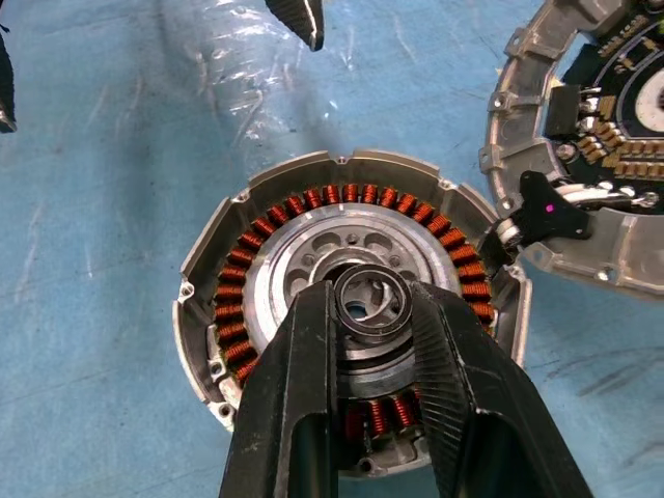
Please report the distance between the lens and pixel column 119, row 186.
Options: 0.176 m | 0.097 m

0.176 m

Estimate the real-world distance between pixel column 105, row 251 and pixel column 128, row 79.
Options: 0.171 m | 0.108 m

0.108 m

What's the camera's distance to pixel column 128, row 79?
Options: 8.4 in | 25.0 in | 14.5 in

8.4 in

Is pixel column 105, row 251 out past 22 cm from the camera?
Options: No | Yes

No

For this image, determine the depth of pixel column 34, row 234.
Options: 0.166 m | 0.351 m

0.166 m

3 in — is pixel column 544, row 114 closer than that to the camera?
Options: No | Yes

No

